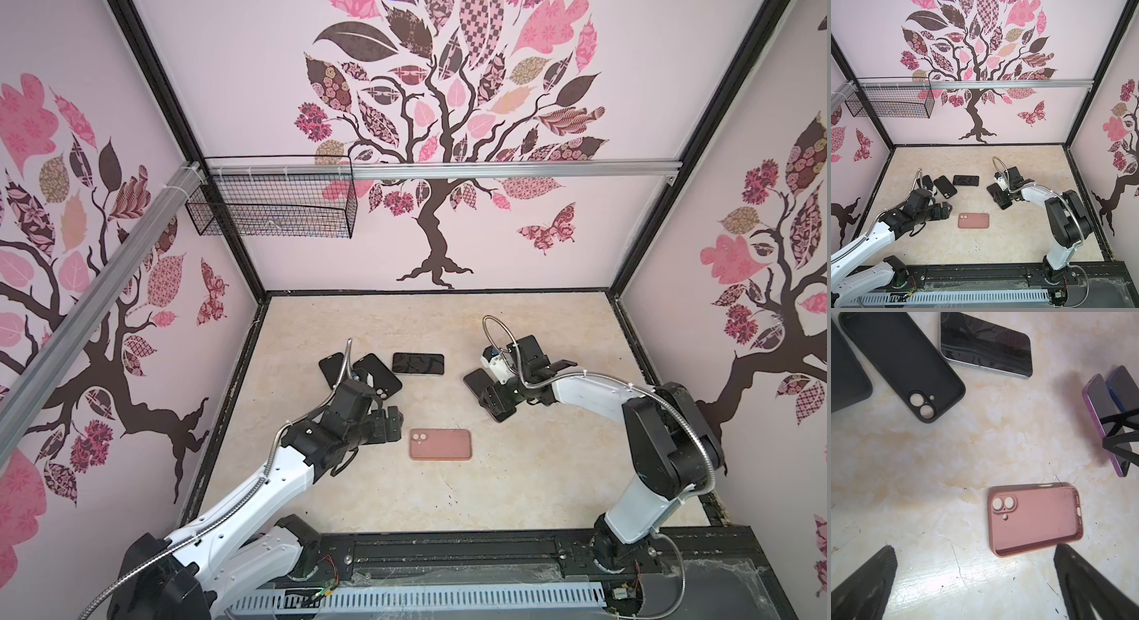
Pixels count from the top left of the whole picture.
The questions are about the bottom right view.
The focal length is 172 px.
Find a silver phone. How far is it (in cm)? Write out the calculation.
Position in the image: (986, 344)
Edge pixels: (939, 334), (1031, 353)
Size in pixels = √((1031 - 939)² + (353 - 334)²) = 94 px
Physical size ≈ 14.4 cm
Distance = focal length · physical size / size in pixels = 172 · 14.4 / 94 = 26.3 cm
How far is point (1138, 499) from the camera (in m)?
0.32
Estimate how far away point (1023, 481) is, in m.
0.24
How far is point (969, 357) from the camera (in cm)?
23.6
